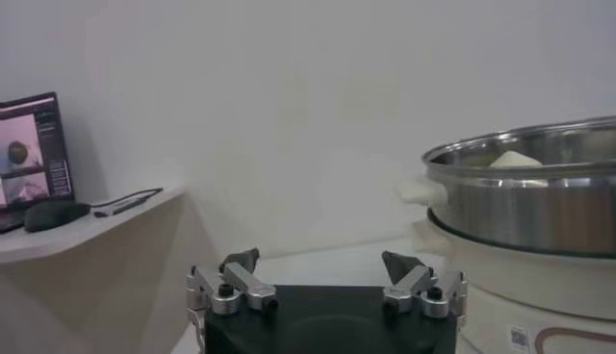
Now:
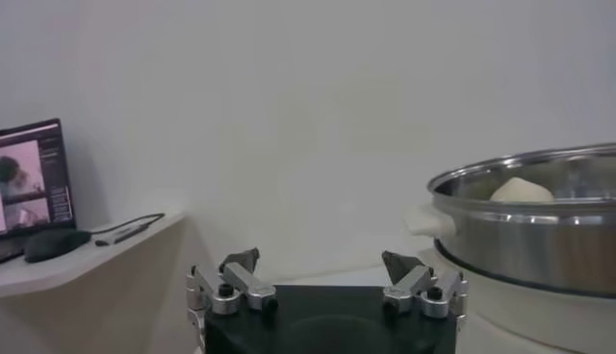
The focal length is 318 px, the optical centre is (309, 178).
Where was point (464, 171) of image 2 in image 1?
[459, 145]
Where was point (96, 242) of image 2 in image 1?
[95, 214]
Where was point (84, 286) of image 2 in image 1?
[84, 260]
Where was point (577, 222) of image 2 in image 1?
[566, 185]
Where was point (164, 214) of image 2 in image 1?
[162, 189]
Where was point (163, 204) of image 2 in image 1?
[160, 180]
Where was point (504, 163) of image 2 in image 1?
[500, 137]
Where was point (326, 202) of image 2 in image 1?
[324, 179]
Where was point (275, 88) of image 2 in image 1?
[274, 63]
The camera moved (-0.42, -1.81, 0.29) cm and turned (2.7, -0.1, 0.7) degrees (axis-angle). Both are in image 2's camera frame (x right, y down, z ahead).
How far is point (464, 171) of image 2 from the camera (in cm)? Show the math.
Match in image 1: (459, 145)
Lens distortion: small
Without the rotation = (459, 145) rotated by (-2.7, 0.1, -0.7) degrees = (459, 158)
Disparity in y = 158 − 171 = -13 px
Pixels from centre = 158 − 178 = -20 px
Depth = (focal length × move down − pixels from centre × move ahead) ÷ disparity = (318 × (-1.81) − (-20) × 0.29) ÷ (-13) = (-575.58 − (-5.8)) ÷ (-13) = -569.78 ÷ (-13) = 43.8 cm
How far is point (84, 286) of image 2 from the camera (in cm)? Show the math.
Match in image 1: (84, 260)
Lens distortion: small
Without the rotation = (84, 260) rotated by (-2.7, 0.1, -0.7) degrees = (83, 279)
Disparity in y = 279 − 286 = -7 px, too small to triangulate
Depth ≈ 80.6 cm
